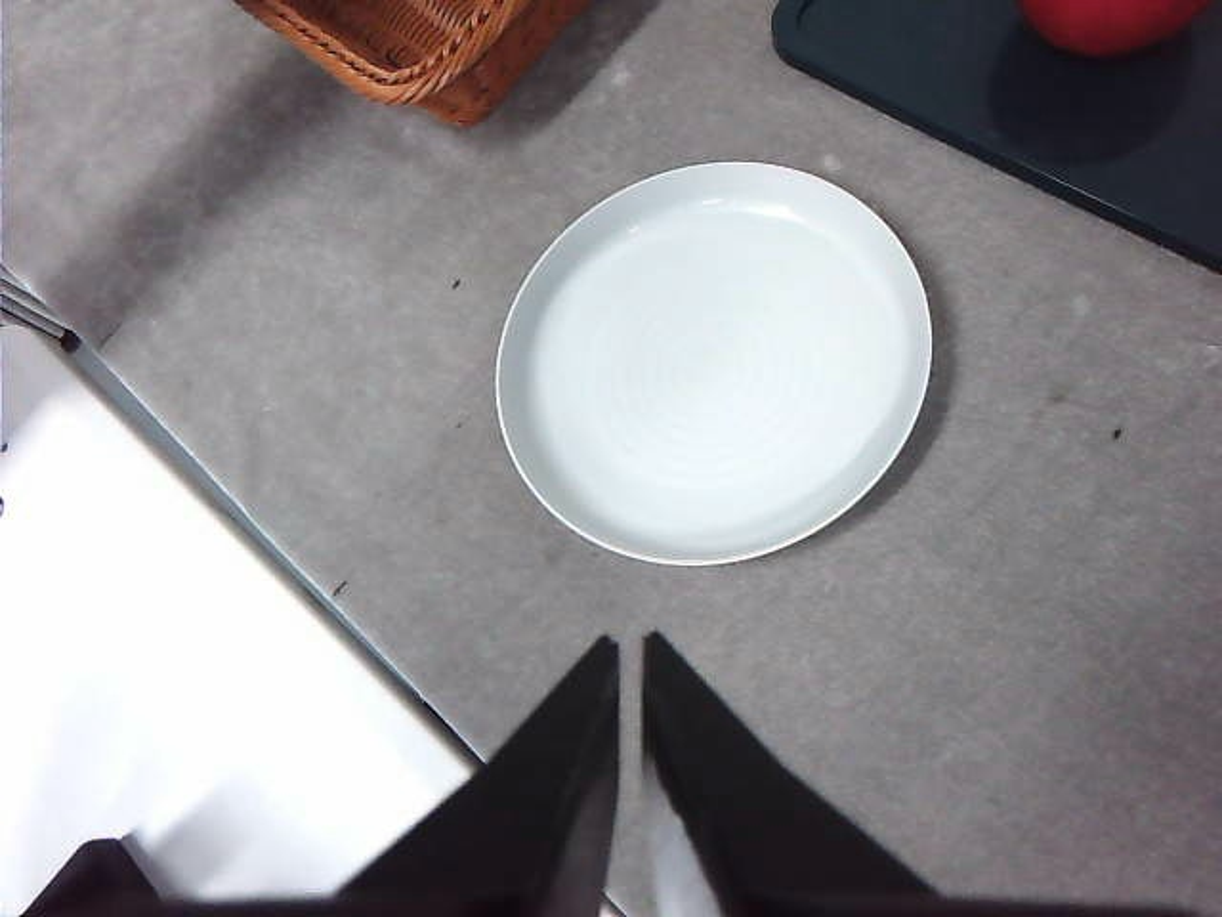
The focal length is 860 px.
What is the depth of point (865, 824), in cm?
30.5
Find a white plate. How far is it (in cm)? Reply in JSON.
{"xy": [715, 358], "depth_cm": 37.6}
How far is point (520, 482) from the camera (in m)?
0.39
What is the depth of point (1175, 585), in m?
0.30
